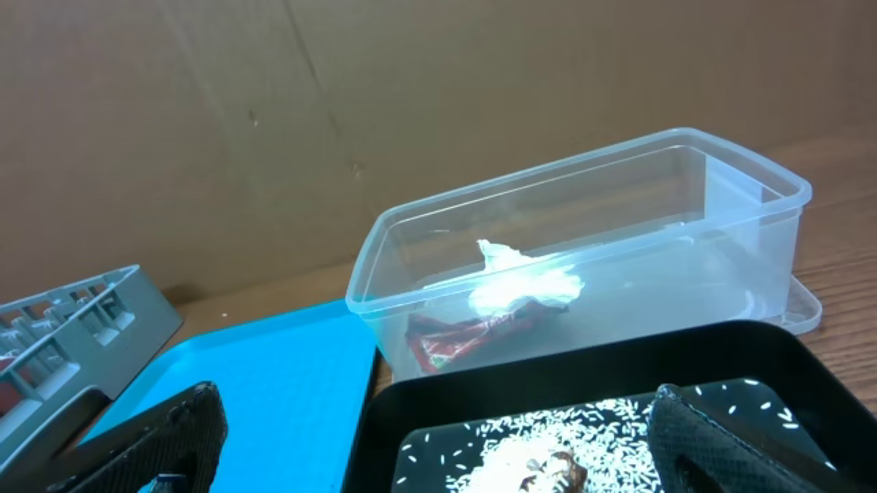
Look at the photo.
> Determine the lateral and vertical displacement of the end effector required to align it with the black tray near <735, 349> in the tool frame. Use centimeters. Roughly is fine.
Right 19 centimeters and down 10 centimeters
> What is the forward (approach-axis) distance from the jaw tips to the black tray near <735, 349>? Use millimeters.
153 millimeters
